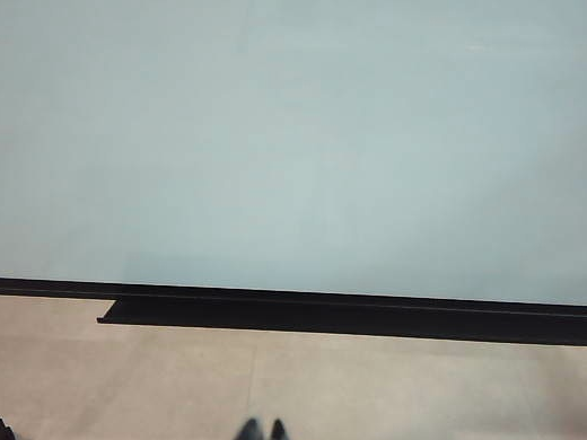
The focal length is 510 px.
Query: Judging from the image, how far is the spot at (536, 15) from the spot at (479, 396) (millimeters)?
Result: 385
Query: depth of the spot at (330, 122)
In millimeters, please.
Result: 556
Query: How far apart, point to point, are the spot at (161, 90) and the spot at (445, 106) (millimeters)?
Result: 299
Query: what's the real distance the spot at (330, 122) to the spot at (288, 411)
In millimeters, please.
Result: 305
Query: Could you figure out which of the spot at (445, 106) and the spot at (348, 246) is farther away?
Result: spot at (348, 246)
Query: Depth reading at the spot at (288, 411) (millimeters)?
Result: 511
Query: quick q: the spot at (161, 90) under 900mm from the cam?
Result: yes
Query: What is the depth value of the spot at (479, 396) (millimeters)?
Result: 526
